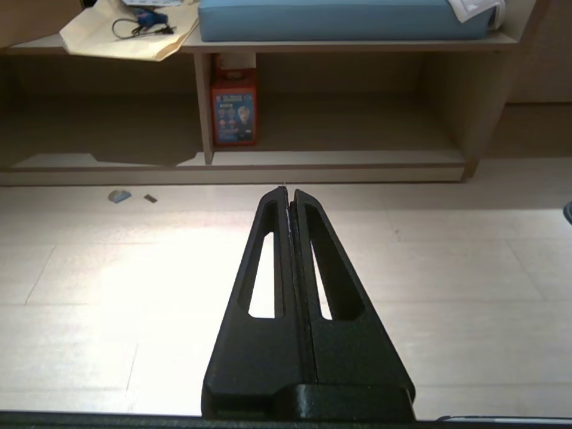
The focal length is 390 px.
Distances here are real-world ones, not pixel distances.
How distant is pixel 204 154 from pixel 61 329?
0.605m

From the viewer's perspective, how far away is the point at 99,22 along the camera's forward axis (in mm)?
966

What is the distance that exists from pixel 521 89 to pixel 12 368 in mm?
1943

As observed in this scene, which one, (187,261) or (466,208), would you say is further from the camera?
(466,208)

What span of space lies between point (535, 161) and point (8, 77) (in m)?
1.903

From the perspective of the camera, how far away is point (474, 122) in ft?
3.907

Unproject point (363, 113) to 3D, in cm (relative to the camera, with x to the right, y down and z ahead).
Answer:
(27.5, -36.7, 143.6)

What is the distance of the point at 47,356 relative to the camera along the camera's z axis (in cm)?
76.2

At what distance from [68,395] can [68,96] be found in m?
1.185

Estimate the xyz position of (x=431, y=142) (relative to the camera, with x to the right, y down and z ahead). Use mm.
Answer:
(469, -235, 1309)

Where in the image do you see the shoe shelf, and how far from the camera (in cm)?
(326,120), 139.0 cm

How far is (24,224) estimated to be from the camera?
1035 mm

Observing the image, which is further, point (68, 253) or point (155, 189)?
point (155, 189)

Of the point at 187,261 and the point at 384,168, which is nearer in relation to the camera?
the point at 187,261

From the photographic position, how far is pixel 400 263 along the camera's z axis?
3.318 ft

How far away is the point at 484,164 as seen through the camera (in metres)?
1.363

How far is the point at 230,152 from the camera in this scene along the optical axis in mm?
1221

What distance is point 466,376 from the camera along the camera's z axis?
79.3cm
